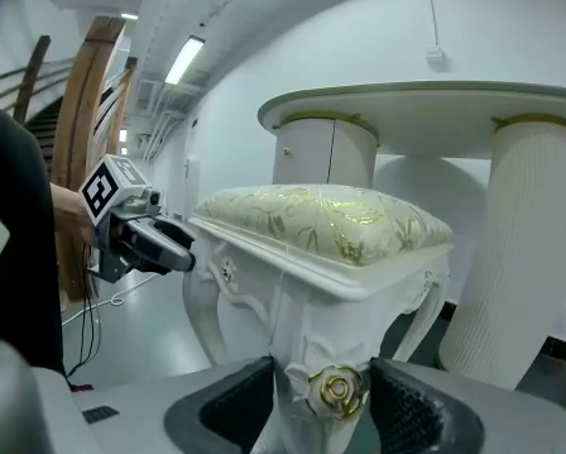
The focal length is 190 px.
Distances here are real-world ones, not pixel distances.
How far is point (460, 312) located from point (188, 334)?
2.724ft

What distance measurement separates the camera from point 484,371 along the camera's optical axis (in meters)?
0.214

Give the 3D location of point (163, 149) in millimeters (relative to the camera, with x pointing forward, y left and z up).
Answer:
(5315, 3497, 2291)

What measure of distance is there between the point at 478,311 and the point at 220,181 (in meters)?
2.433

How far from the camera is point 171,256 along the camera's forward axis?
235 millimetres

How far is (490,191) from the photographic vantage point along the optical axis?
0.311m

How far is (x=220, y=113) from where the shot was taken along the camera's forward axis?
2.363m

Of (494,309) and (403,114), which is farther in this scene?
(403,114)

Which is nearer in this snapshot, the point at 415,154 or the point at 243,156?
the point at 415,154

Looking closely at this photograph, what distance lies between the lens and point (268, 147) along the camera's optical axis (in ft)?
5.226

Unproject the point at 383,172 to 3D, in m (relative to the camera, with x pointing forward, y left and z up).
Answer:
(0.887, -0.497, 0.296)

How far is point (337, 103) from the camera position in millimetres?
502

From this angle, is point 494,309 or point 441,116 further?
point 441,116

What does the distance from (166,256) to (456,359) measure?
68.9 cm

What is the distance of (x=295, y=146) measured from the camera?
618 millimetres

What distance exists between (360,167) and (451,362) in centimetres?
67.5

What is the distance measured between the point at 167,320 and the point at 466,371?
963 mm

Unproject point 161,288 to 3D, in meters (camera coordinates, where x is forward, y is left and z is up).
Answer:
(0.829, 0.585, -0.264)

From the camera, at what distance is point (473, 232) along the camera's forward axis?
0.555m

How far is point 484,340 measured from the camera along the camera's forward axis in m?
0.242

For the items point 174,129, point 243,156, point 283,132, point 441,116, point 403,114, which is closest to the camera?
point 441,116

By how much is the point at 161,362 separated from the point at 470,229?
1.207m

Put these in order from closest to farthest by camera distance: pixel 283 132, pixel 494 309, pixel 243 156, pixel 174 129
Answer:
pixel 494 309 < pixel 283 132 < pixel 243 156 < pixel 174 129
